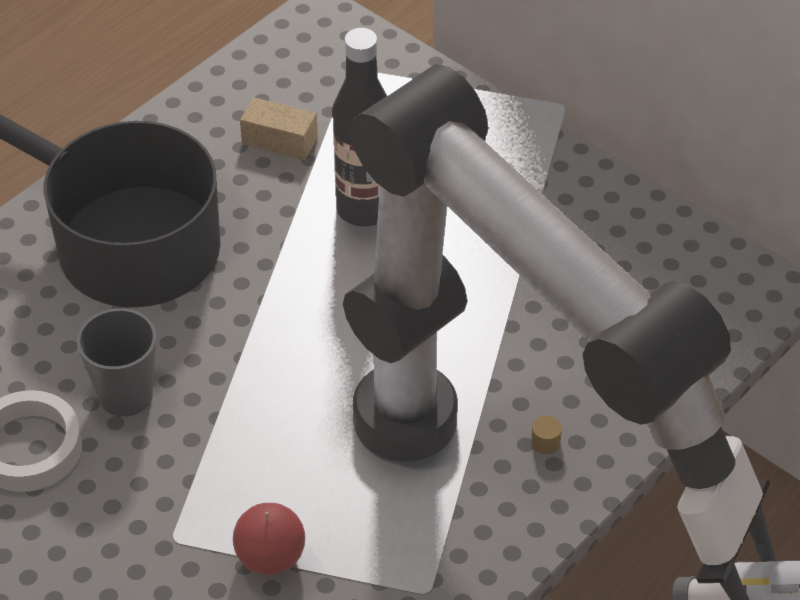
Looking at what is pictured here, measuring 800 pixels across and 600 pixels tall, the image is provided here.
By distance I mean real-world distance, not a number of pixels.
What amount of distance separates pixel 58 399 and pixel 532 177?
1.827ft

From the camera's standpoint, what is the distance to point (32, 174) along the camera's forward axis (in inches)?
119.95

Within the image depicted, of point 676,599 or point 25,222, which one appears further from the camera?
point 25,222

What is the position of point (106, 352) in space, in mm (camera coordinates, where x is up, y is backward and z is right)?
(-50, -1960, -279)

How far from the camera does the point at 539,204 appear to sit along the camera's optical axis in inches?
61.93

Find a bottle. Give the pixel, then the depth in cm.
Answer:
[347, 105], 200.3 cm

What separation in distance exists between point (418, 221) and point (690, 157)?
83.7cm

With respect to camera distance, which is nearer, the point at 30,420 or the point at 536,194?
the point at 536,194

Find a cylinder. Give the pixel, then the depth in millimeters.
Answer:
[546,434], 1913 millimeters

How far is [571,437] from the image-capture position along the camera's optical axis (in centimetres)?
194.1

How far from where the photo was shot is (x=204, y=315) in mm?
2040

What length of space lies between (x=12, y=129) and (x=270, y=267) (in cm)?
29.2

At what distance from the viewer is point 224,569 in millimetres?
1846

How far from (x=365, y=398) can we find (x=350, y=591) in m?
0.193

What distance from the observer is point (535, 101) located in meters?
2.236

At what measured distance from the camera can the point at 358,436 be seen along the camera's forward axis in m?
1.933

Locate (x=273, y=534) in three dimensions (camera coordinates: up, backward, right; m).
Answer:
(-0.205, -1.800, -0.111)

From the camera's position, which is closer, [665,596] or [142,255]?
[142,255]

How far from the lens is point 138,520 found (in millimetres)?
1880
